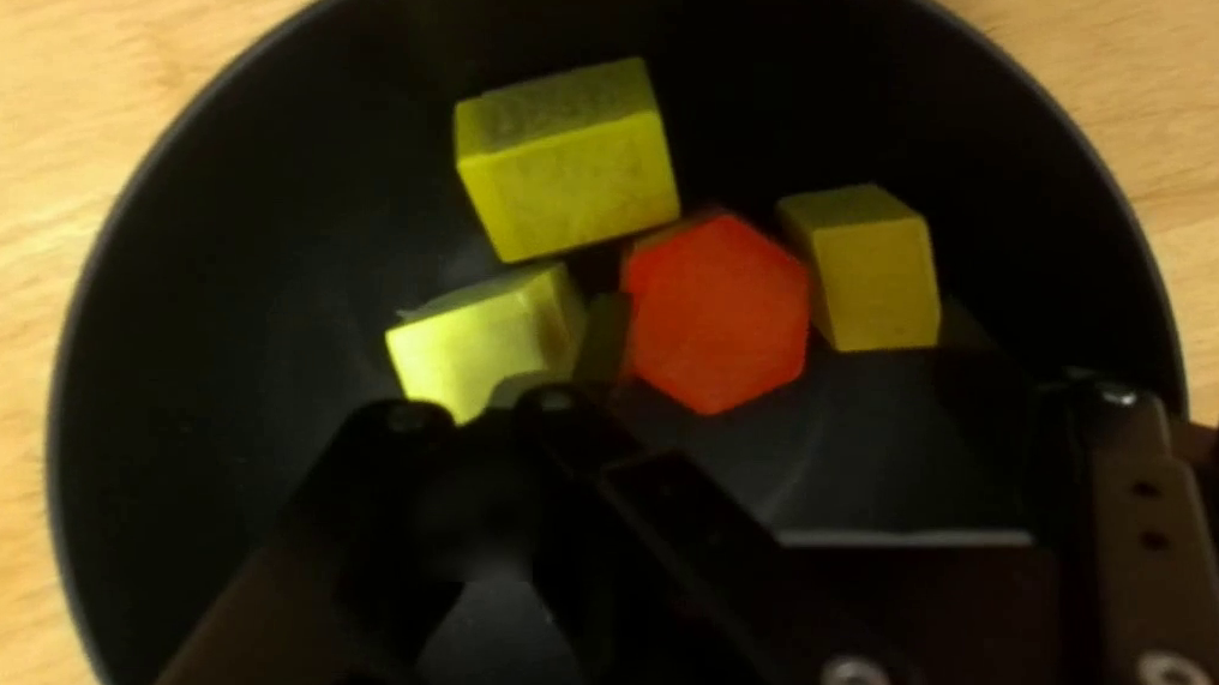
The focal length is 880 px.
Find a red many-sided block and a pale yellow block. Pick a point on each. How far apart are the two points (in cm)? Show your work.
Red many-sided block: at (715, 283), depth ≈ 16.2 cm
Pale yellow block: at (854, 229), depth ≈ 15.9 cm
Gap across the image ≈ 2.7 cm
Depth gap = 16.2 - 15.9 = 0.3 cm
Distance = √(gap across the image² + depth gap²) = √(2.7² + 0.3²) = 2.7 cm
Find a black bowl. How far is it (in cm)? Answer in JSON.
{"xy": [288, 232], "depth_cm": 16.2}
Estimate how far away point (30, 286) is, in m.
0.190
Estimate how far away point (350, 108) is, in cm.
14.9
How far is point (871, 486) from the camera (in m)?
0.187
